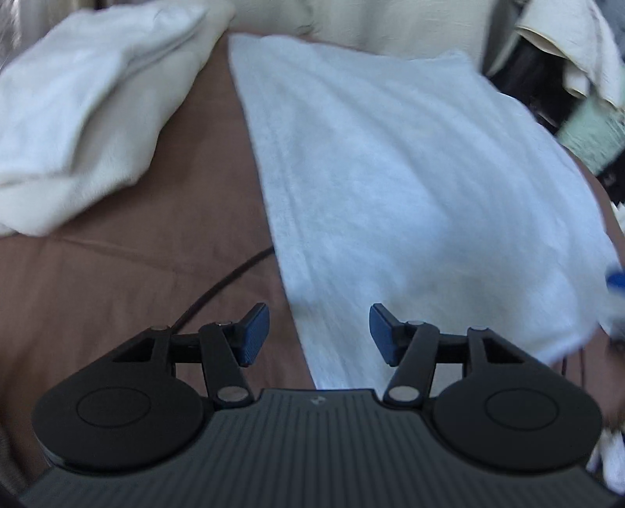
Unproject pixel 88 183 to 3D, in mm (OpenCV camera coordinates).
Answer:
(-165, -48, 160)

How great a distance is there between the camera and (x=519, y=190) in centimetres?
29.6

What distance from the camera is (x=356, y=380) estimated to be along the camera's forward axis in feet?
0.558

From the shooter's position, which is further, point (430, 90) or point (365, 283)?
point (430, 90)

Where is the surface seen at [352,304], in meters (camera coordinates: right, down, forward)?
(0.024, 0.037, 0.195)

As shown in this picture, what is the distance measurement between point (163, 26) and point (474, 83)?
1.684ft

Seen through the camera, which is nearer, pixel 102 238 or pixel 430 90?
pixel 102 238

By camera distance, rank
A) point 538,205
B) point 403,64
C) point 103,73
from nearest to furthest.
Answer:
1. point 103,73
2. point 538,205
3. point 403,64

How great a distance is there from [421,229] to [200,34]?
375mm

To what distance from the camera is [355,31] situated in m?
0.521

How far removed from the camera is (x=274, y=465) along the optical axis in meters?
0.042

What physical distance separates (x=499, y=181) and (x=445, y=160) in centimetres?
8.0

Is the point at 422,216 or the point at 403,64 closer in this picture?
the point at 422,216

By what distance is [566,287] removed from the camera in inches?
9.20

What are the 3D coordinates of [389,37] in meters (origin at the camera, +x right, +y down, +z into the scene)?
(0.168, -0.490, 0.530)

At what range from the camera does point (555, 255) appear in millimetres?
254

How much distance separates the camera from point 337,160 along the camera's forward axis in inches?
10.03

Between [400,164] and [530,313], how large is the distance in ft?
0.624

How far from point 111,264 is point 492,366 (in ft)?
0.741

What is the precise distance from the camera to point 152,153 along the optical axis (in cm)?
20.7

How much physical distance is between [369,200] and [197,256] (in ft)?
0.468

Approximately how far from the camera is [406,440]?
0.047m

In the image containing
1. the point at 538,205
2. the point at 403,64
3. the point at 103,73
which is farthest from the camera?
the point at 403,64
